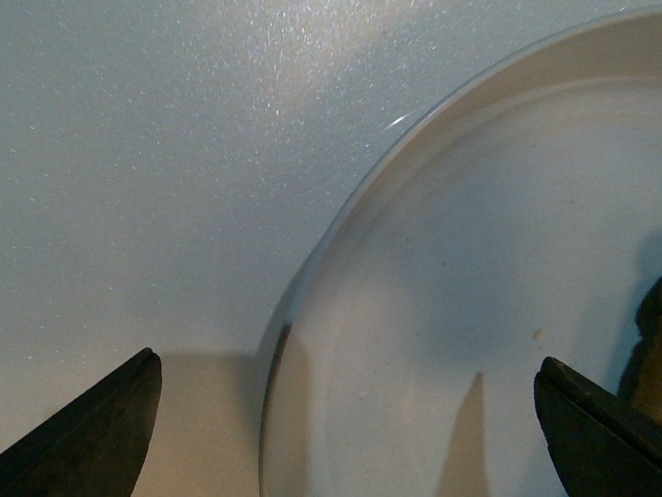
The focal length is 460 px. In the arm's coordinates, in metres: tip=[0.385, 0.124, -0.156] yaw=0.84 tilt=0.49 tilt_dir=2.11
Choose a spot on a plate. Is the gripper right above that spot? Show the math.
Plate: pixel (503, 242)
Spot straight below the gripper: (328, 352)
Gap right in the image ≈ 0.045 m
Gap up in the image ≈ 0.029 m
Image right, in the arm's axes = (cos(yaw), sin(yaw)) = (cos(0.84), sin(0.84)) = (0.667, 0.745)
Image up, in the arm's axes = (-sin(yaw), cos(yaw)) = (-0.745, 0.667)
Move = gap right × image right + gap up × image up = 0.045 × (0.667, 0.745) + 0.029 × (-0.745, 0.667) = (0.008, 0.053) m
New position = tip + move = (0.385, 0.124) + (0.008, 0.053) = (0.393, 0.177) m
Length of the move = √(0.008² + 0.053²) = 0.054 m
Lined up (within 0.02 m)? 0.054 ≥ 0.02, so no
